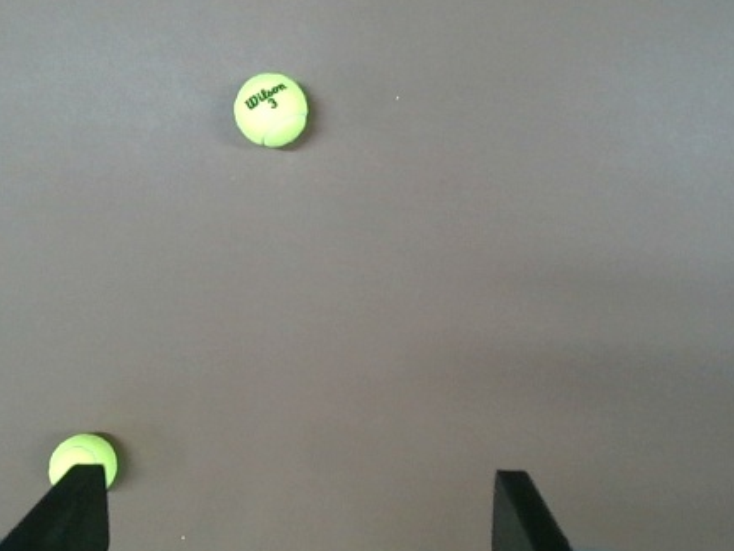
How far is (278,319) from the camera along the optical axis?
690 millimetres

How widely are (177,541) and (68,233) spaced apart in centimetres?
36.1

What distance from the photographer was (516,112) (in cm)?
65.3

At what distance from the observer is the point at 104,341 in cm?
69.5

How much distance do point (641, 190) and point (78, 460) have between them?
2.086 feet

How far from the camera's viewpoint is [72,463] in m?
0.669

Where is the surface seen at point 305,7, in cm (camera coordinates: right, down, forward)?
(-6.1, -26.4, 63.7)

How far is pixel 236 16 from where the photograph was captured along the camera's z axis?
25.15 inches

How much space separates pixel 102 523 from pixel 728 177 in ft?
2.220

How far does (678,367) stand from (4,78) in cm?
75.7

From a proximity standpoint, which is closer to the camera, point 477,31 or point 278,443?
point 477,31

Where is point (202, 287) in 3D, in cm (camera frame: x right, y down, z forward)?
(-17.3, 1.2, 68.4)

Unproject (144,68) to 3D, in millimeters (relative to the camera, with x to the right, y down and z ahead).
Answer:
(-224, -209, 648)

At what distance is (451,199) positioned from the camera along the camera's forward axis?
0.668 metres

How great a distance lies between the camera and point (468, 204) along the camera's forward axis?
0.668m

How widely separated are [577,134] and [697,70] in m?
0.130

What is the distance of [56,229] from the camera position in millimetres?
675

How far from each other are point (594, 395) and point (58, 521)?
2.137 ft

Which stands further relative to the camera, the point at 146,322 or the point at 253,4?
the point at 146,322

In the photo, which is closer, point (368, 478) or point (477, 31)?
point (477, 31)

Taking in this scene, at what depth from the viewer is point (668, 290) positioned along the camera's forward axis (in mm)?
682
